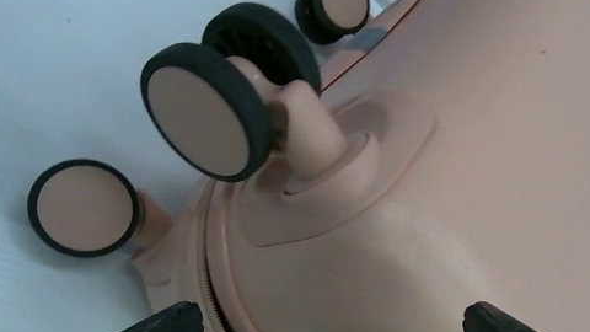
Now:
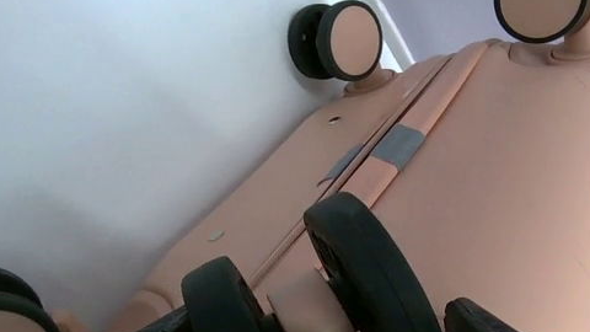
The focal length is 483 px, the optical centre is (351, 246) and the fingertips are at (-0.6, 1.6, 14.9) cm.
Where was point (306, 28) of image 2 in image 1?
[307, 2]
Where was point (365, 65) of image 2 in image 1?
[358, 17]
